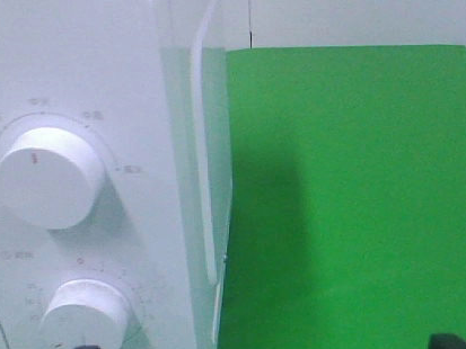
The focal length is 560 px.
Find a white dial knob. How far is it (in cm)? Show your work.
Pixel: (50, 172)
Opposite edges: (26, 221), (70, 133)
Size in the image = √((70 - 26)² + (221 - 133)²) = 98 px
Physical size ≈ 4.0 cm
Distance = focal length × physical size / size in the image = 560 × 4.0 / 98 = 22.9 cm
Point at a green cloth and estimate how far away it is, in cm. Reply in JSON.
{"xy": [411, 204], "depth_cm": 54.7}
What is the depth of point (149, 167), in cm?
22.6
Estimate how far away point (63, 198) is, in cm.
21.6
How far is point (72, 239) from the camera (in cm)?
24.4
